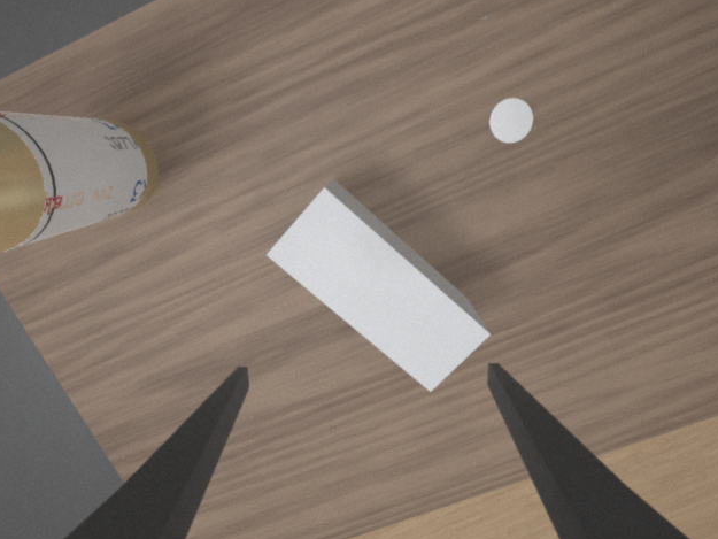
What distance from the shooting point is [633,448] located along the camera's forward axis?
3.584 feet

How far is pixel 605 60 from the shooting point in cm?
26.3

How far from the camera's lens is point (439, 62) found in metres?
0.265

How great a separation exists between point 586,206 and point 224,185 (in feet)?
0.711

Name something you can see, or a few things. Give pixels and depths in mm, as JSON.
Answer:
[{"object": "block", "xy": [379, 286], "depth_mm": 239}, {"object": "bottle", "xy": [61, 175], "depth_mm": 192}, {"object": "coin", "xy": [510, 120], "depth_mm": 270}]

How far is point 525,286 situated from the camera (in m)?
0.298

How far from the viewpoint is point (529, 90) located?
26.8 centimetres

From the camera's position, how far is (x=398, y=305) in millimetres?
242

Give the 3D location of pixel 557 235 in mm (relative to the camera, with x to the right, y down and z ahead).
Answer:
(120, -21, 289)

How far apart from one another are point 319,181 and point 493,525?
115.5 cm

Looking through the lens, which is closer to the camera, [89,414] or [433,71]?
[433,71]

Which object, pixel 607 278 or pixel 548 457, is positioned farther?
pixel 607 278

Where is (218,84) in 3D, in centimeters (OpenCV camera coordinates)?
(-8.0, -10.5, 26.9)

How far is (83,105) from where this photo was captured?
0.273 metres

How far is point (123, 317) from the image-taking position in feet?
1.009

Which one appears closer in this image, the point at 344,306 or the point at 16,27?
the point at 344,306

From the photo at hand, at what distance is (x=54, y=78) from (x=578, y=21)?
0.294 meters

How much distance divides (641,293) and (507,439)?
0.130 metres
